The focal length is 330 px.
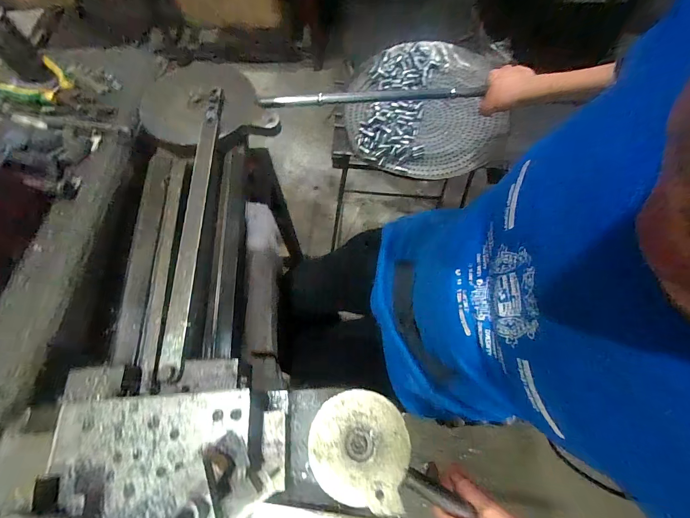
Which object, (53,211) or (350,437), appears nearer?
(350,437)

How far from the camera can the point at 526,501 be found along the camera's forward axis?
1025 millimetres

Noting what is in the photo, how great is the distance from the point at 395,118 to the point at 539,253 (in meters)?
0.598

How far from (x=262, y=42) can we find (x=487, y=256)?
1.952 metres

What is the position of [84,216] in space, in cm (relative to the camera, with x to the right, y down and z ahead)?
(-40.5, -6.6, 50.8)

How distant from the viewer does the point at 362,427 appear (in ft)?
1.084

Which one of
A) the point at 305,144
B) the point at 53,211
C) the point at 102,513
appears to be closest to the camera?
the point at 102,513

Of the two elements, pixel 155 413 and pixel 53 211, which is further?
pixel 53 211

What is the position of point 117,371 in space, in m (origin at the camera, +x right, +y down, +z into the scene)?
(-0.270, 0.133, 0.387)

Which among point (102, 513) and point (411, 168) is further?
point (411, 168)

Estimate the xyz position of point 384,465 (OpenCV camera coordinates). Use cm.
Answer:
(3.8, 20.2, 32.0)

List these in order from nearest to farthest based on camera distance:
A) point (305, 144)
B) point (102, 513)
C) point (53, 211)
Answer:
1. point (102, 513)
2. point (53, 211)
3. point (305, 144)

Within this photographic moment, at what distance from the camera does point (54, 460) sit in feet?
0.968

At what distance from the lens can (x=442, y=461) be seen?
111.3 cm

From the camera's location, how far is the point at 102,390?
0.369m

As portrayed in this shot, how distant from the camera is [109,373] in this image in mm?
383

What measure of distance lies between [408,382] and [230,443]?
0.313 metres

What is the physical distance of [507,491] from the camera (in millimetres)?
1047

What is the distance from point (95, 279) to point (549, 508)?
1349 mm

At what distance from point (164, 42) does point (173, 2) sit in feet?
0.648

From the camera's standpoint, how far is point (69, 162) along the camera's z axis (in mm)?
534

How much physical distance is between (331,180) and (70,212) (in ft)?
3.916

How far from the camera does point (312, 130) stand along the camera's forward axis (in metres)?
1.618
